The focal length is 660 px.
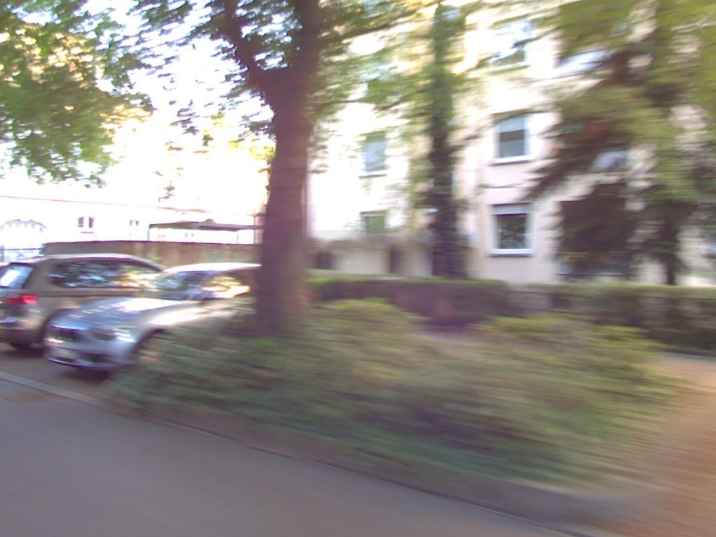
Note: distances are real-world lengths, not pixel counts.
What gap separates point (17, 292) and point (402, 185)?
7.39 m

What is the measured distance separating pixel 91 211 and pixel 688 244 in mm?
31958

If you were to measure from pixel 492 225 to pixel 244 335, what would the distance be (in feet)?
46.6

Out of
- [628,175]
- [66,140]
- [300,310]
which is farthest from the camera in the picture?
[628,175]

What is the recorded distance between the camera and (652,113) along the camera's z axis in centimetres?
1104

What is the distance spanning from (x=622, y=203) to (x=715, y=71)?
16.7 ft

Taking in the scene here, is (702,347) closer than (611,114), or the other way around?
(702,347)

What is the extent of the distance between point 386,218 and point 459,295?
2777 millimetres

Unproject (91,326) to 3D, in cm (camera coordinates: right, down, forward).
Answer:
(-330, 70, 795)

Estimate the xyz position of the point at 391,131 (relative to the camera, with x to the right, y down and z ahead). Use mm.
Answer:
(627, -2567, 12643)

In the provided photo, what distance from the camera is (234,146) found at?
12.9m

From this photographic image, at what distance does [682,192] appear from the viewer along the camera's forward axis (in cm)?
1143

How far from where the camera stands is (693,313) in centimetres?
1008

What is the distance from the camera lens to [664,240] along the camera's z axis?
13.6 metres

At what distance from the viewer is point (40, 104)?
10.9m

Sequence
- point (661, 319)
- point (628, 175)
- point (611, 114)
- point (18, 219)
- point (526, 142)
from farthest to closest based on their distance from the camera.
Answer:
point (18, 219) > point (526, 142) > point (628, 175) > point (611, 114) > point (661, 319)

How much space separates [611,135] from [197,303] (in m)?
9.09

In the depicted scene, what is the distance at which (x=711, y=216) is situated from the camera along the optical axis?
1138 centimetres

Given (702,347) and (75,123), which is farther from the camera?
(75,123)

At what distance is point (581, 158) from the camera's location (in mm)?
12717

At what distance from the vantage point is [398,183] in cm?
1446

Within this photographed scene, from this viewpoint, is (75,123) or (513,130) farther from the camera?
(513,130)

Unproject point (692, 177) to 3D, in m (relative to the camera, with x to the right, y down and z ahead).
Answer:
(5.81, -1.56, 11.81)
